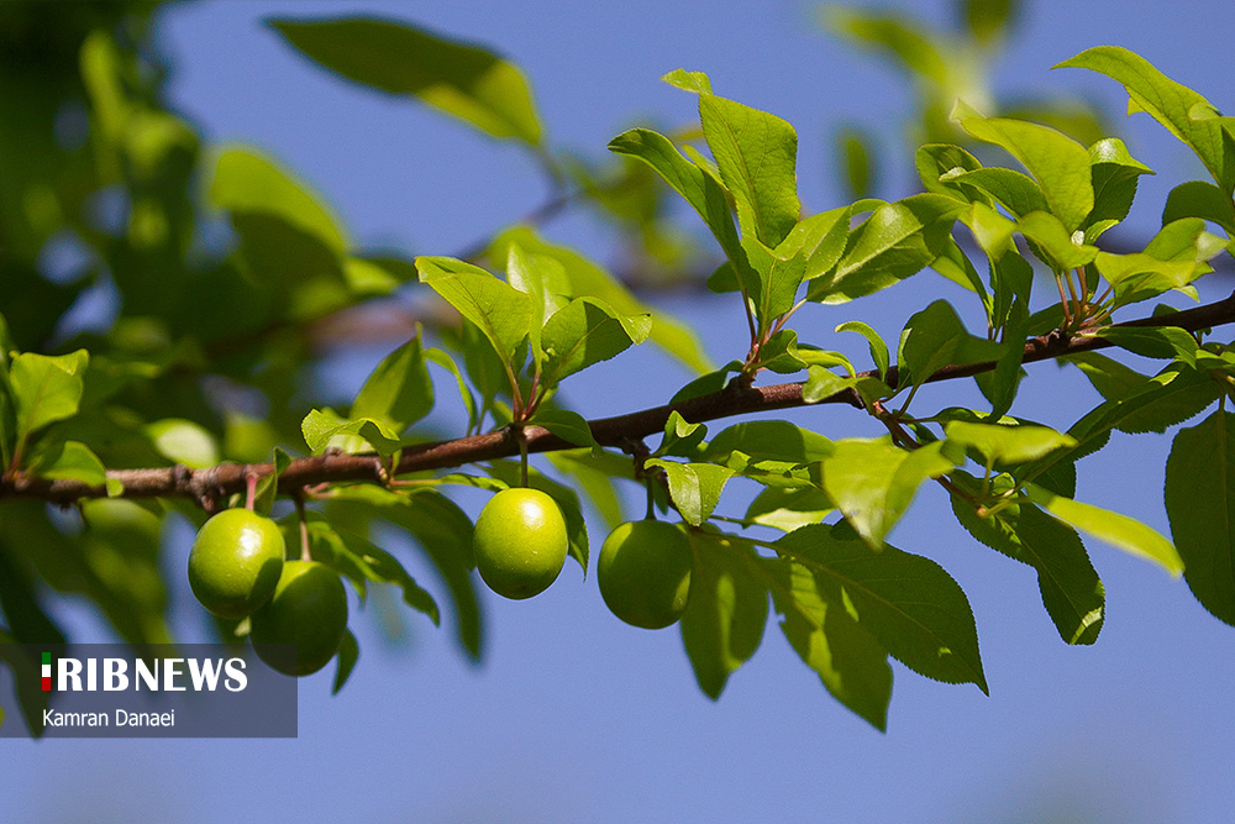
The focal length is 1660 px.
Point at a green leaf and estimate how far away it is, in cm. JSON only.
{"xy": [422, 69], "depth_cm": 42.2}
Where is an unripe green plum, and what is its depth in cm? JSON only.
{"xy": [301, 619], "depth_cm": 33.4}
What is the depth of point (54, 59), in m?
0.493
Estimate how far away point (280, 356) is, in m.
0.478
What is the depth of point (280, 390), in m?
0.478
